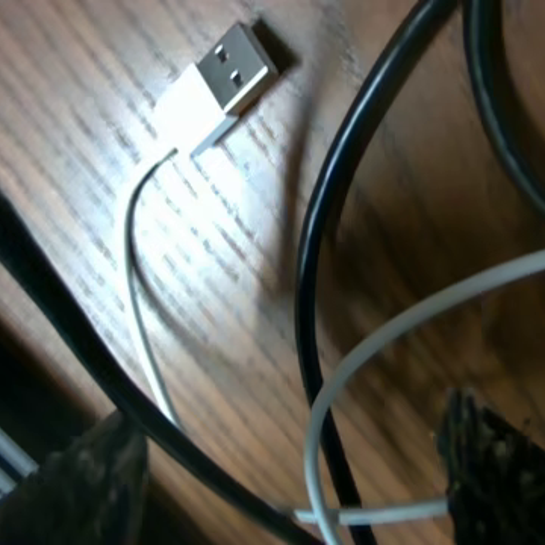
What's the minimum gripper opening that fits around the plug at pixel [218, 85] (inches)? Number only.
0.6

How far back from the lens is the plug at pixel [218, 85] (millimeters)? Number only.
101

